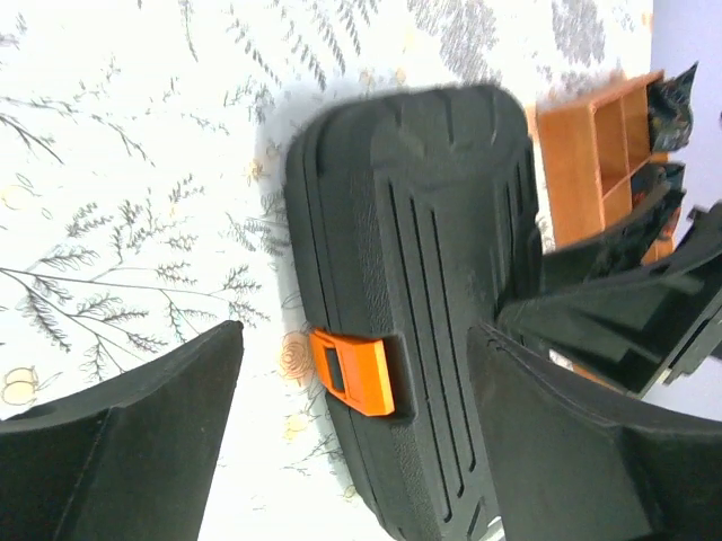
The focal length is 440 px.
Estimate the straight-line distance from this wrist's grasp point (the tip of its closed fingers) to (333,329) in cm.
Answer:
6.5

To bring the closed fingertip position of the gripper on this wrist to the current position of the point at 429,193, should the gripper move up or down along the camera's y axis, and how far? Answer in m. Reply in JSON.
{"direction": "up", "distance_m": 0.058}

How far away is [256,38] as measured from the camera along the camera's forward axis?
212mm

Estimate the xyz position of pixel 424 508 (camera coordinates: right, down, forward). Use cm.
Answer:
(3.0, 11.5, 21.6)

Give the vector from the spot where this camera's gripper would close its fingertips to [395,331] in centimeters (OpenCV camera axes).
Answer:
(1.8, 0.6, 4.5)

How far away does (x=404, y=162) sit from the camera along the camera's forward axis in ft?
0.644

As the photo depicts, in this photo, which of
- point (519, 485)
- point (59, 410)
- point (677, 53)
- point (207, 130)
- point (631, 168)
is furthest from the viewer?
point (677, 53)

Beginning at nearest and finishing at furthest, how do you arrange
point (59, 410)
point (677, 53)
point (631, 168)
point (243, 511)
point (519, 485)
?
point (59, 410), point (519, 485), point (243, 511), point (631, 168), point (677, 53)

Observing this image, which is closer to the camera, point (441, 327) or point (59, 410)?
point (59, 410)

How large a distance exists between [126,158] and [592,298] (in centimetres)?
22.6

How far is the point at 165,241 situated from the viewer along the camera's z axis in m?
0.187

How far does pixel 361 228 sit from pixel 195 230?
0.075 meters

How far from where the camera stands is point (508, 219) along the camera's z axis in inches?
9.50

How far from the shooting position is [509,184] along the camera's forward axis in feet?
0.790

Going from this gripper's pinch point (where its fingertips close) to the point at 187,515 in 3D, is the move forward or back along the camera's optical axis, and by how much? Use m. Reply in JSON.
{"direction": "back", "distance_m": 0.045}

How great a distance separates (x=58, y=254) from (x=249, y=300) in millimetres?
82

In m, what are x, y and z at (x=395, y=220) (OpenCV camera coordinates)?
(0.014, -0.025, 0.194)

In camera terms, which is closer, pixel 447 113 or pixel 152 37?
pixel 152 37

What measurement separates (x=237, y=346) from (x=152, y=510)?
6.5 cm

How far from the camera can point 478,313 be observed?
229 mm

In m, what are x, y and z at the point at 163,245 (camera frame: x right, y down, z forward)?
(-0.086, -0.013, 0.186)

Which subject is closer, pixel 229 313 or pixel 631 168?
pixel 229 313

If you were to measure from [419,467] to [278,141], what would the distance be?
17.5cm

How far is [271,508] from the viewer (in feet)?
0.750

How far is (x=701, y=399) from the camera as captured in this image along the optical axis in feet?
2.197

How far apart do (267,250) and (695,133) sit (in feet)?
2.397

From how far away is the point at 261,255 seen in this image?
0.219 meters
